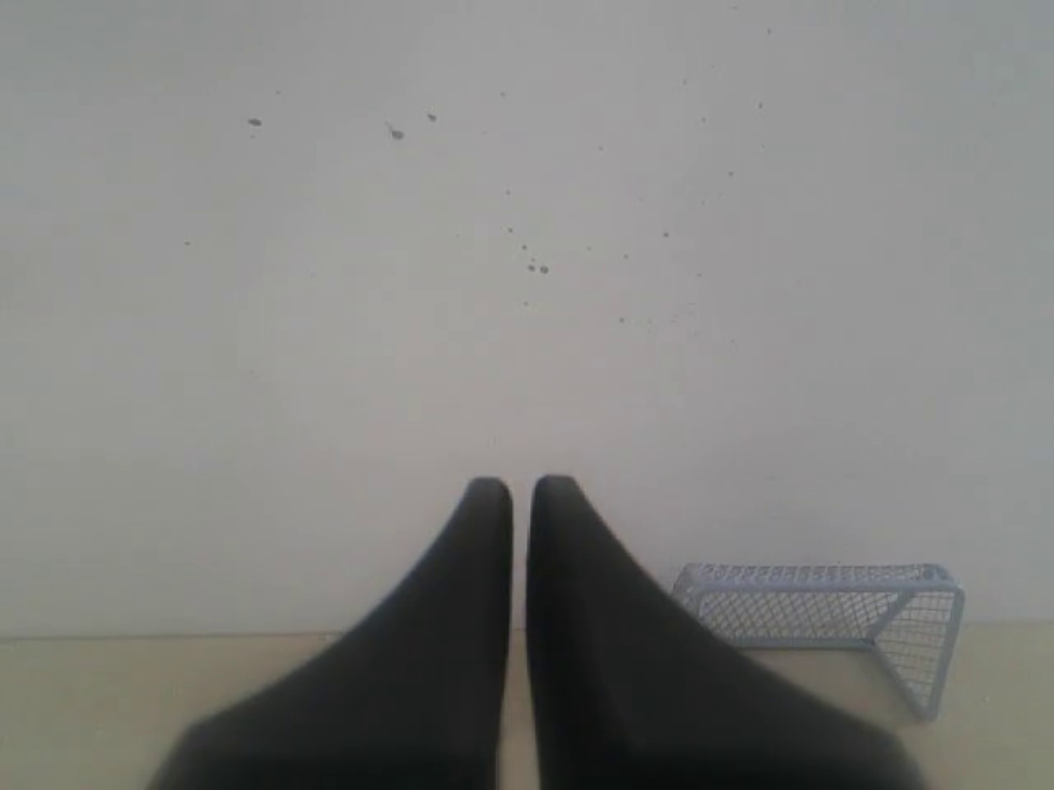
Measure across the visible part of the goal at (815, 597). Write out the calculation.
Physical size ≈ 18.2 cm
Edge pixels: (732, 565), (953, 651)
Apparent size = √((953 - 732)² + (651 - 565)²) = 237 px
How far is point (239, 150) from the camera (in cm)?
55.4
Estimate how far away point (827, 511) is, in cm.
69.1
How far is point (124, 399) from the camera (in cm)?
60.4
